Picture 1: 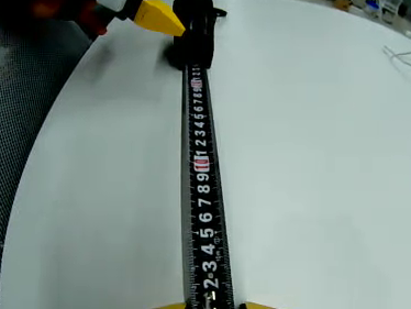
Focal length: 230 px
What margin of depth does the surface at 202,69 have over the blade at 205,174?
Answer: 86 millimeters
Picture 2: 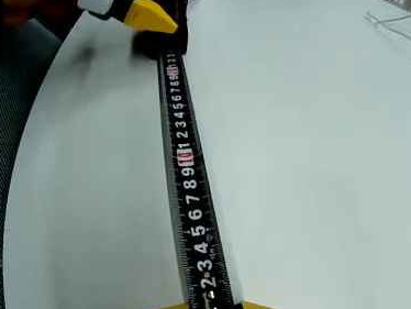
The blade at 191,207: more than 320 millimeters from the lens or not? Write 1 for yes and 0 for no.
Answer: 0
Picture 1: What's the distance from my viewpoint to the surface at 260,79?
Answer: 227 millimeters
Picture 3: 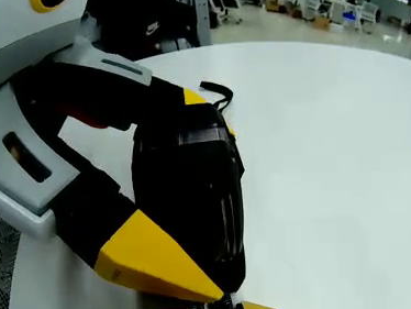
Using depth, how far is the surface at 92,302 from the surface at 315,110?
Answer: 283 millimeters
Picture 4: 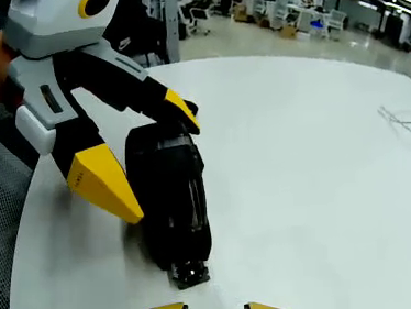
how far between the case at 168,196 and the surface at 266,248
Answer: 90 millimeters
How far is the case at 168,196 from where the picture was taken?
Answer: 134 millimeters
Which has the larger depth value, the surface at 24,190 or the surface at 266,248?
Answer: The surface at 24,190
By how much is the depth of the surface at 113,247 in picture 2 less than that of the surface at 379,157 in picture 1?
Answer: 35 millimeters
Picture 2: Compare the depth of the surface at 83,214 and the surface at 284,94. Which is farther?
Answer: The surface at 284,94
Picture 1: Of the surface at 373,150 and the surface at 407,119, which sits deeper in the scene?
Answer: The surface at 407,119
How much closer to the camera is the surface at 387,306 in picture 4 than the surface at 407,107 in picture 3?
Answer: 137 millimeters
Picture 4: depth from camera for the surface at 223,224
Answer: 187 millimeters
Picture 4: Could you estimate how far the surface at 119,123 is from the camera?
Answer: 333 millimeters
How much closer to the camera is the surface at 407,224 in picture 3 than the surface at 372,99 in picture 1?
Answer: 88 millimeters
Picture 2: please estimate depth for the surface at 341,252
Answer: 119 millimeters
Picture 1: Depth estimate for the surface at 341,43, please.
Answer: 301 millimeters
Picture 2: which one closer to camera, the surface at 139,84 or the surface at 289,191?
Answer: The surface at 289,191
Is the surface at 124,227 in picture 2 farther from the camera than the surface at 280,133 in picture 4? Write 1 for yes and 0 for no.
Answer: 0
